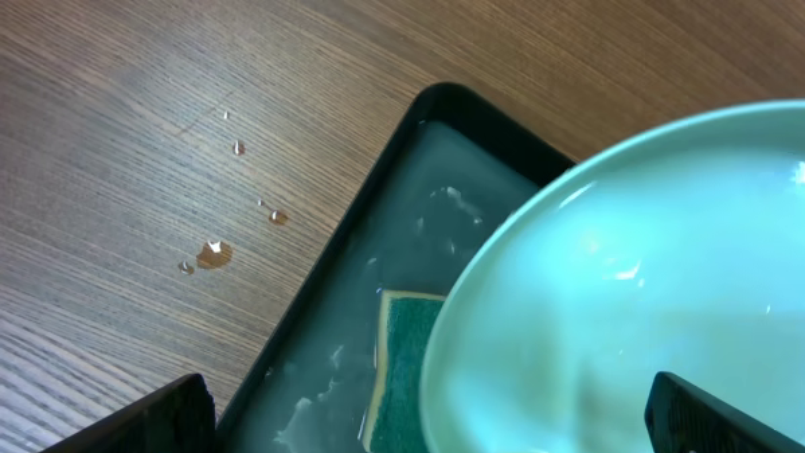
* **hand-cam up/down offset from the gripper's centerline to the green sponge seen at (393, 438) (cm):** 13 down
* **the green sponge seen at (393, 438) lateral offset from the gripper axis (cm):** 2 to the left
